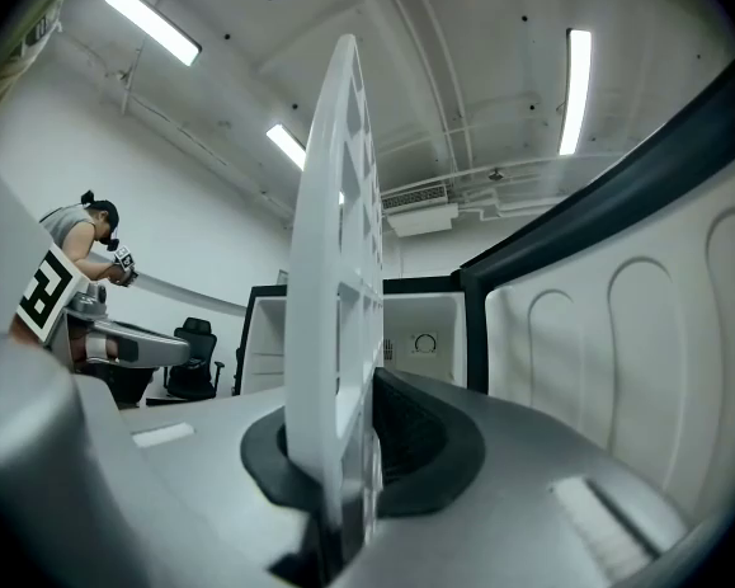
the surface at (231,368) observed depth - 2.29 metres
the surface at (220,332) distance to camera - 2.21 metres
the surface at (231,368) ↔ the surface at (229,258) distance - 1.53 metres
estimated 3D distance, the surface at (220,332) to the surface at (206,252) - 1.07 metres
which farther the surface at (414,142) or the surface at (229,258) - the surface at (229,258)
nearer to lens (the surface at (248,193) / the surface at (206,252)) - the surface at (206,252)
